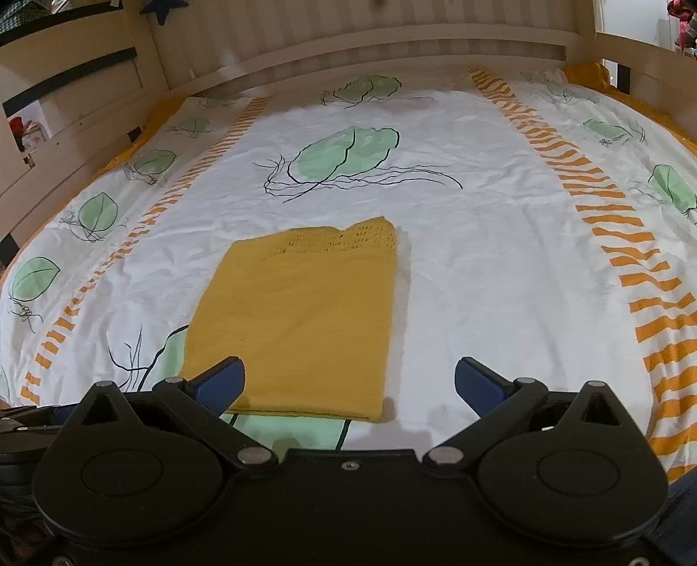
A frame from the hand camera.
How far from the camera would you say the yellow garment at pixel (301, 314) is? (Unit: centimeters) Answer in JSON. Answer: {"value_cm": 27.1}
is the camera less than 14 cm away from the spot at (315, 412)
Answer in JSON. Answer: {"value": false}
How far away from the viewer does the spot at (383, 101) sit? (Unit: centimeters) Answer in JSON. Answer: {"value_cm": 83.5}
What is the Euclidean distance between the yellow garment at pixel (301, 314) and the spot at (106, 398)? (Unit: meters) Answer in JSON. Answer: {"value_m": 0.205}
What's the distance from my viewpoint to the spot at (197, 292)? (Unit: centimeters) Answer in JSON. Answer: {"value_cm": 37.5}
